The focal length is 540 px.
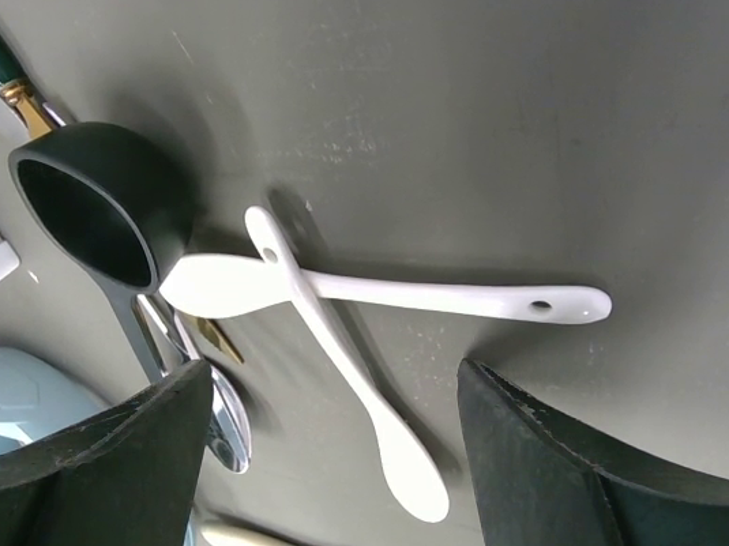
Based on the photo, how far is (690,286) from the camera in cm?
10.9

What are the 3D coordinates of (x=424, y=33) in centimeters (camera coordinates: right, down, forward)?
(1.1, -4.5, 10.1)

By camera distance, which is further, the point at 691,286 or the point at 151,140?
the point at 151,140

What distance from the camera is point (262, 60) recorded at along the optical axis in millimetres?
119

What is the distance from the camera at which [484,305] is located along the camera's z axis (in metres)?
0.128

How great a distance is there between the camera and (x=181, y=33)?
12.4 cm

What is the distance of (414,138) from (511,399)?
0.059m

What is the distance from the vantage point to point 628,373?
0.420ft

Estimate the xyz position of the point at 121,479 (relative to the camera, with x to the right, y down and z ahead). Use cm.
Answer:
(-4.0, 3.4, 8.4)

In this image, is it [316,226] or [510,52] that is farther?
[316,226]

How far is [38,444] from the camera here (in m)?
0.085

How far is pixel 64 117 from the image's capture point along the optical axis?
159mm

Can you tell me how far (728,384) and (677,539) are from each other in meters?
0.083

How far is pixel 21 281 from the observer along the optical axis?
0.246 metres

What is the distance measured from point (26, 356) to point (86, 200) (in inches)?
7.94

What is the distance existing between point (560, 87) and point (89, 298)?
205 millimetres

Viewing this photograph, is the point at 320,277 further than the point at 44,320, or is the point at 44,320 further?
the point at 44,320

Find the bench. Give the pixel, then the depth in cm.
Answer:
(526, 101), 10.1 cm
